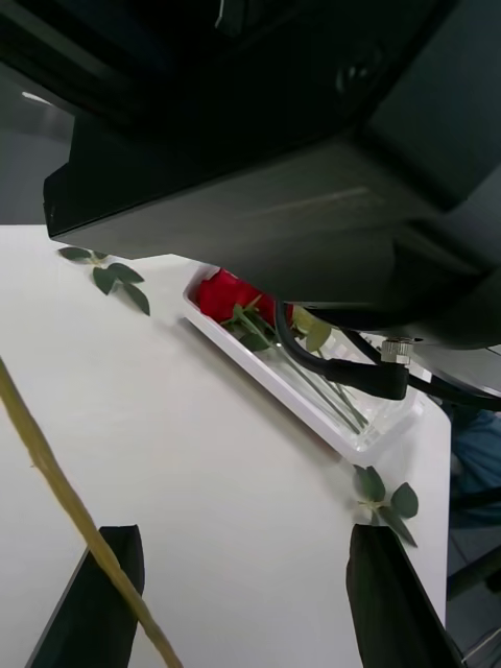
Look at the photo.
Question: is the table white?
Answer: yes, it's white

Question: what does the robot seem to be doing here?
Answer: it looks like it's sorting or arranging flowers and stems around a tray.

Question: In this picture, how far from the camera is the spot at (230, 295)? Use a full sentence.
Answer: The range from the camera to the spot at (230, 295) is 588 mm.

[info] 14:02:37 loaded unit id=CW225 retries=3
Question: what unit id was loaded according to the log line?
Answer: CW225

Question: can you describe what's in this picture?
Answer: a close-up view from a gripper over a white table, with a white tray of flowers, some loose green leaves, a brownish stem on the left and dark equipment across the top.

